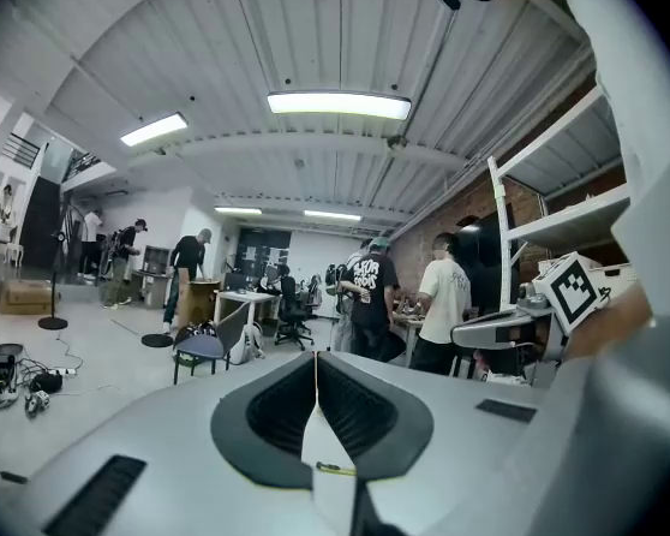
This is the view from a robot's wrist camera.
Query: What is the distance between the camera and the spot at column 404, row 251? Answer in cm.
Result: 414 centimetres
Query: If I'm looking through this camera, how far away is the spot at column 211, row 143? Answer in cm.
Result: 192 centimetres
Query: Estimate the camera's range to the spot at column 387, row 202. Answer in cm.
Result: 370 centimetres
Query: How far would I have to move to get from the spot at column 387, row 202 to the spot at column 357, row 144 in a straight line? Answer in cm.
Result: 196 centimetres
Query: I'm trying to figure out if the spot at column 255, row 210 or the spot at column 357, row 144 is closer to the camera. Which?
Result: the spot at column 357, row 144
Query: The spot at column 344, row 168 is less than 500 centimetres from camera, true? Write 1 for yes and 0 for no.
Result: 1
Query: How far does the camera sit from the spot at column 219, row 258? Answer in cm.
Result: 436 centimetres
